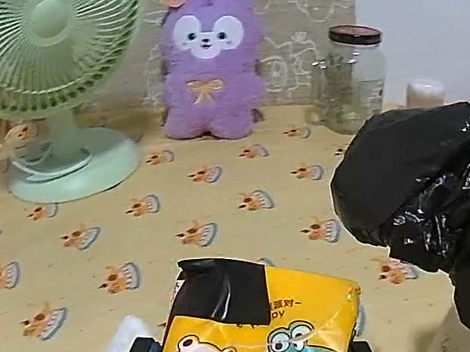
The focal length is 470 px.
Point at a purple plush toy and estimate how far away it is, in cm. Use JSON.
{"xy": [210, 27], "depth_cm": 56.2}
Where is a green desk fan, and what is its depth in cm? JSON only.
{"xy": [34, 10], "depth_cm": 33.9}
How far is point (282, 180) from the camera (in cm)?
51.5
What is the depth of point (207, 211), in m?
0.47
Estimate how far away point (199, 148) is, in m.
0.59
